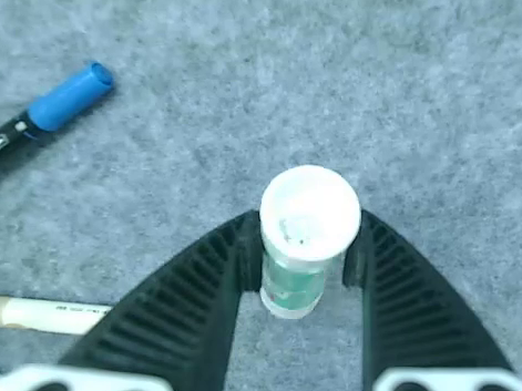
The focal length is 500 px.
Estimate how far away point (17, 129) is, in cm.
14.9
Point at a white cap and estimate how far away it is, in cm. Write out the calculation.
Position in the image: (308, 209)
Endpoints: (266, 247), (348, 184)
Size in the image = sqrt((348 - 266)**2 + (247 - 184)**2) = 103 px
Actual size ~ 2.4 cm
Depth = focal length * actual size / size in the image = 500 * 2.4 / 103 = 11.7 cm
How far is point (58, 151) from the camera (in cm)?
16.1
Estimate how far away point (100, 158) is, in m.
0.16
